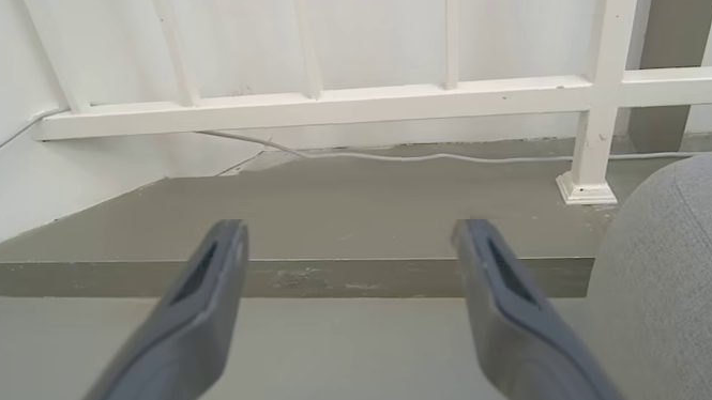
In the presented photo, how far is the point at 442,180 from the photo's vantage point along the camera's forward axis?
2.968 ft

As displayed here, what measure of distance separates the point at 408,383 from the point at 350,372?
0.075 m

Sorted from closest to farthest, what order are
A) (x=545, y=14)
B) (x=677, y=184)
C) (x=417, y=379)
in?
1. (x=677, y=184)
2. (x=417, y=379)
3. (x=545, y=14)

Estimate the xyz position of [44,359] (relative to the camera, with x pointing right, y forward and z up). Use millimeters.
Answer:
(-457, 749, -236)

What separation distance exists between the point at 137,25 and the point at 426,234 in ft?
1.968

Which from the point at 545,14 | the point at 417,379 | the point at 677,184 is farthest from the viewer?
the point at 545,14

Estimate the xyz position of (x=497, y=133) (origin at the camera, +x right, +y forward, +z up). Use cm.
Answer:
(27.1, 101.3, 12.7)

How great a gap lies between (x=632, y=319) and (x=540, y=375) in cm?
38.1

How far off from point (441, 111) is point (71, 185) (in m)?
0.658

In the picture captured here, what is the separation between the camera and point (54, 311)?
2.734 ft

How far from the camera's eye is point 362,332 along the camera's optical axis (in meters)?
0.733

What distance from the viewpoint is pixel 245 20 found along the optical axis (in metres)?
0.962

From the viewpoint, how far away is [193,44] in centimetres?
94.6

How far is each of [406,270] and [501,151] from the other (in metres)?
0.344

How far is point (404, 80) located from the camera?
39.81 inches

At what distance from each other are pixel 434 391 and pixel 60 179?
28.17 inches

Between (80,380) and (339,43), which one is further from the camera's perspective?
(339,43)

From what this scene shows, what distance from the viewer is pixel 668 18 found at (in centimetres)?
87.7

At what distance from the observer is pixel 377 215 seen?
83.6 centimetres

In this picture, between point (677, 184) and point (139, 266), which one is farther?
point (139, 266)

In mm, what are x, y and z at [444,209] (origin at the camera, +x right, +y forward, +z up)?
(140, 832, -15)

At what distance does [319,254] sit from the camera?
77.0cm
